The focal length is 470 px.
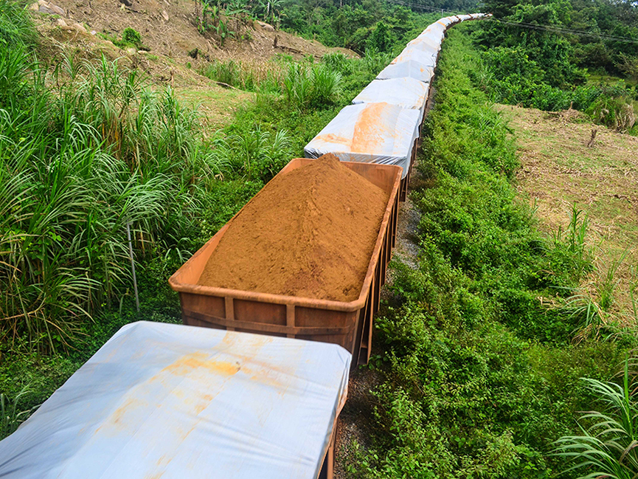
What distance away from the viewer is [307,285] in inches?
141

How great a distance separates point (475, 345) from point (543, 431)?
85cm

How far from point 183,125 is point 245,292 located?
11.5 feet

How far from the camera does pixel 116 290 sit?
15.2ft

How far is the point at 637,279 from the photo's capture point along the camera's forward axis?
541cm

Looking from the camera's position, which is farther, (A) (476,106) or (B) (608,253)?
(A) (476,106)

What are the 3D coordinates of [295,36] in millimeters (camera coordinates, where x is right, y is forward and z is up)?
(-1667, 33099, 14416)

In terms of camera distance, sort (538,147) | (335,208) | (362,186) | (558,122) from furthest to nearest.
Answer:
1. (558,122)
2. (538,147)
3. (362,186)
4. (335,208)

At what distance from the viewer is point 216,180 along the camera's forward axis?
6673mm

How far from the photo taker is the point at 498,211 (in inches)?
276

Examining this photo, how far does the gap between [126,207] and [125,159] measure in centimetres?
115

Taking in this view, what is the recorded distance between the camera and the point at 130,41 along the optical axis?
17902 mm

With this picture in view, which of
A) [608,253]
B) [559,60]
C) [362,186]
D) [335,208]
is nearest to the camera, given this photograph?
[335,208]

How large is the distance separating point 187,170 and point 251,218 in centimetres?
187

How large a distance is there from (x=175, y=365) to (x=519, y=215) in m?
6.18

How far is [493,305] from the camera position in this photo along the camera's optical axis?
200 inches

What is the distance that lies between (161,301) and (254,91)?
10.5 meters

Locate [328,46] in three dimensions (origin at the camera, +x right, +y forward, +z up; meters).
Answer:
(0.75, 35.65, 14.76)

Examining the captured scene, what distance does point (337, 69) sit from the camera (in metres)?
17.6

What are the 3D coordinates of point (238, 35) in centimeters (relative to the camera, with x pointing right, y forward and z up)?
(-467, 2714, 1188)

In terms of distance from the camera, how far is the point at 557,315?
16.7 feet

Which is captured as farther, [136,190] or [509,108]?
[509,108]

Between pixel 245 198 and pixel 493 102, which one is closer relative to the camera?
pixel 245 198
